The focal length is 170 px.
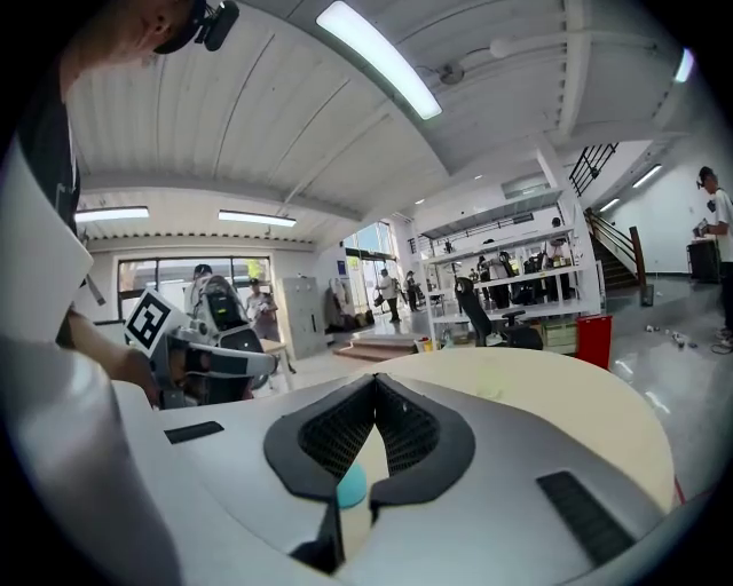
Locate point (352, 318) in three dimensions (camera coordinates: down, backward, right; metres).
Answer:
(0.786, -5.040, -0.625)

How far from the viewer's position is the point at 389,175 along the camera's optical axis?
2385 millimetres

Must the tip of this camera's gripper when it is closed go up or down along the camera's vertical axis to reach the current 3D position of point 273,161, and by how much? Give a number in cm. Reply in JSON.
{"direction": "up", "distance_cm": 164.5}

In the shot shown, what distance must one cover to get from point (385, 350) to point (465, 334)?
141.9 centimetres

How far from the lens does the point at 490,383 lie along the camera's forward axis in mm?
448

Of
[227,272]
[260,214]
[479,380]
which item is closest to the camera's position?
[479,380]

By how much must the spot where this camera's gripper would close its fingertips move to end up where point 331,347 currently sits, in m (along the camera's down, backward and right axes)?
(1.374, -4.173, -1.072)

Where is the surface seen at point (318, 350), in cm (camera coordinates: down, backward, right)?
(144.8, -403.6, -134.1)

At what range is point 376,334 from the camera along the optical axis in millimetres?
3856

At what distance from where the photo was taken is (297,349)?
11.722ft

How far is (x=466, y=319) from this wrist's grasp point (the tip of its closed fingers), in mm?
2169

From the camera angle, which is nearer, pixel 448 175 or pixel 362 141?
pixel 362 141

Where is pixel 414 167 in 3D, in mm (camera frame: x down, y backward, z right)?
(-1874, -2233, 610)

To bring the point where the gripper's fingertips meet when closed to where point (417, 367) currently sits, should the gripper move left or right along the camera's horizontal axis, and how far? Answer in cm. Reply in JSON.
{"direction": "right", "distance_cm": 19.9}

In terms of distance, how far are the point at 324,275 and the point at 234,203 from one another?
3061 millimetres

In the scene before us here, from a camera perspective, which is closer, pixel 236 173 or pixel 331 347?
pixel 236 173

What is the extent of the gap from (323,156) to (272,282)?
10.642 feet

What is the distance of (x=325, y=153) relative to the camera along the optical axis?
1.744m

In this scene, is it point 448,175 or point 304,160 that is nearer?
point 304,160

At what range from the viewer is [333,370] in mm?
2856

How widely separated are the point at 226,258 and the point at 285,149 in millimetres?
3144

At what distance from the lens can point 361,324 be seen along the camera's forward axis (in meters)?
5.181

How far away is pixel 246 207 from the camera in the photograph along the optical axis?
236.9 cm

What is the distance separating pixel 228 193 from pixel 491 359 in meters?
3.006

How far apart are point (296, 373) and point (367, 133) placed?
381.1 cm

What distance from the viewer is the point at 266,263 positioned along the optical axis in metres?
3.976

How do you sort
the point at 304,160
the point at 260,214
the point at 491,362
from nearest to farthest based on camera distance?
1. the point at 491,362
2. the point at 304,160
3. the point at 260,214
